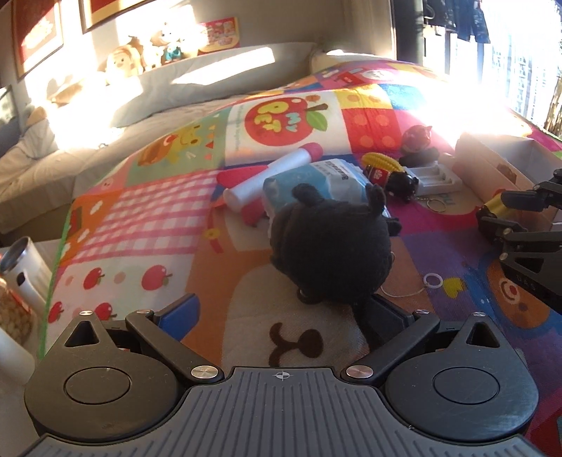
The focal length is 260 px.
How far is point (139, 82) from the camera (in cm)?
116.1
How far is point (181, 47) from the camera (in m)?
1.192
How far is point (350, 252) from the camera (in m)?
0.138
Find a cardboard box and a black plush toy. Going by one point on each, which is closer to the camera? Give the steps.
Cardboard box: at (492, 164), depth ≈ 23.1 cm
Black plush toy: at (332, 248), depth ≈ 14.0 cm
Compare the depths: 14.0 < 23.1
Closer to the camera: black plush toy
